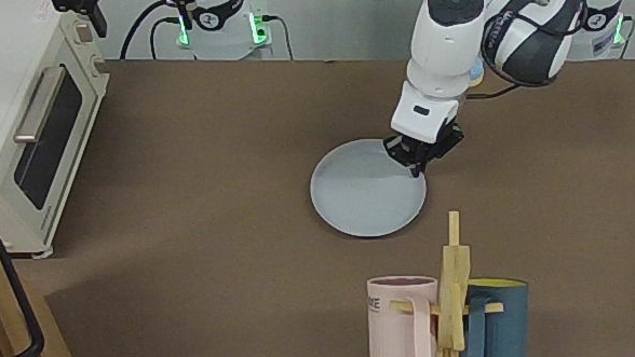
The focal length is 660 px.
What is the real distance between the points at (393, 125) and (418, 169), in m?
0.19
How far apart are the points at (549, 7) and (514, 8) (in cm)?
4.4
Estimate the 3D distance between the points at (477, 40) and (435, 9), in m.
0.07
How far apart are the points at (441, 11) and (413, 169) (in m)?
0.34
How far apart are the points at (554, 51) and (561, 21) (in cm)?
3.8
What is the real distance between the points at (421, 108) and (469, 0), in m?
0.16
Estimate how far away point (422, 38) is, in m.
0.82
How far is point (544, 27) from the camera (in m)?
0.84
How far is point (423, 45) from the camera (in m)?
0.82
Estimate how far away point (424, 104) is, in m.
0.89
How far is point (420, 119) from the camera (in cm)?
88.1
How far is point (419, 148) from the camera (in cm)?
100.0
